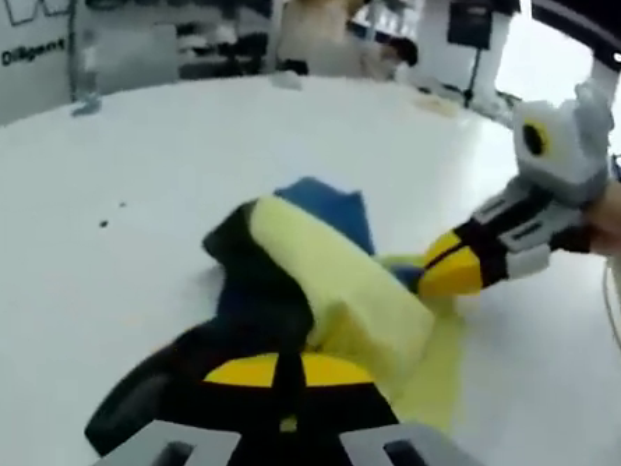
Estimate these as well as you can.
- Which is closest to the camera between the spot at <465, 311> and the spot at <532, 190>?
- The spot at <532, 190> is closer to the camera.
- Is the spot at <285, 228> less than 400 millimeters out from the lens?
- yes
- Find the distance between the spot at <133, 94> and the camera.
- Depth: 620 millimeters.
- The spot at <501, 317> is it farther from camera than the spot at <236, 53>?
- no
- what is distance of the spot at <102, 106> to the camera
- Close to 525 millimeters.
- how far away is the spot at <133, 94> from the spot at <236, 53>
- Somewhere around 1655 millimeters.
